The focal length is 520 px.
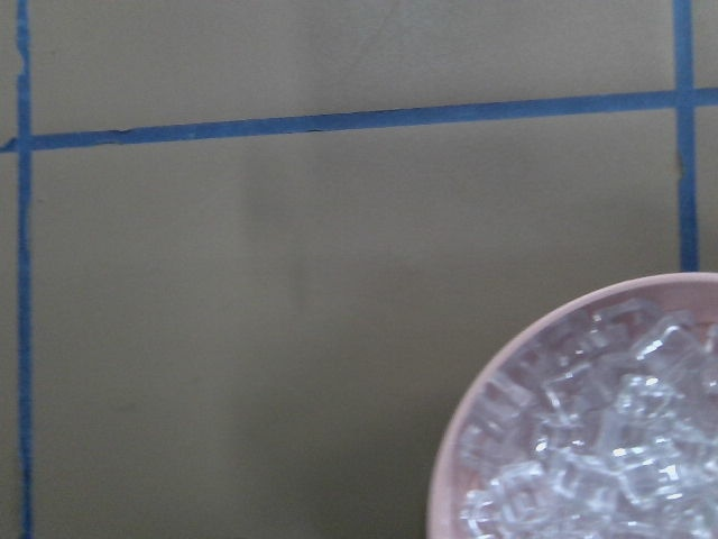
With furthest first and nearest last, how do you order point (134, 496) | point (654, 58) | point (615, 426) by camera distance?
point (134, 496) → point (654, 58) → point (615, 426)

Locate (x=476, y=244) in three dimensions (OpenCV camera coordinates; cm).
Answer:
(6.8, -1.4, 30.6)

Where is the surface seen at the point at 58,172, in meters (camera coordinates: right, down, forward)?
(-0.196, -0.062, 0.336)

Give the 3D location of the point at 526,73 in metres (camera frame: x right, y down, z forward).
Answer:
(0.097, -0.114, 0.304)

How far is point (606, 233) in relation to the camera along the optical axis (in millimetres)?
298

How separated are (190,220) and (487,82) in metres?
0.200

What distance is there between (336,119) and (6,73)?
22.4 cm

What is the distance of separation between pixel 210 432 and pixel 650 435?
24.4 centimetres

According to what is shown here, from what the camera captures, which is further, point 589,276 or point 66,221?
point 66,221

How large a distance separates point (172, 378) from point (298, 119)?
180 millimetres

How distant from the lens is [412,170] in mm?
311

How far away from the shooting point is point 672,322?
9.18 inches

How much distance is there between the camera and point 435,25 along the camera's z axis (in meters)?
0.310

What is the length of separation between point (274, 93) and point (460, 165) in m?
0.123

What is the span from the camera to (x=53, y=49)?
33.7cm

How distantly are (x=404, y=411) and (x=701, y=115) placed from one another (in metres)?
0.240

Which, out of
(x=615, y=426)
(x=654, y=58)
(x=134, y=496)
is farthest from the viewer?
(x=134, y=496)

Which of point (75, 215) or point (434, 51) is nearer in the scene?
point (434, 51)

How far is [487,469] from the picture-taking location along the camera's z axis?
25.3 cm

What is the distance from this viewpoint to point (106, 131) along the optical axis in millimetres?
333

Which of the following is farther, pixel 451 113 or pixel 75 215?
pixel 75 215

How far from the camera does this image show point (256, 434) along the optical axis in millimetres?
320

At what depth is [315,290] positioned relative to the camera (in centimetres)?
31.7
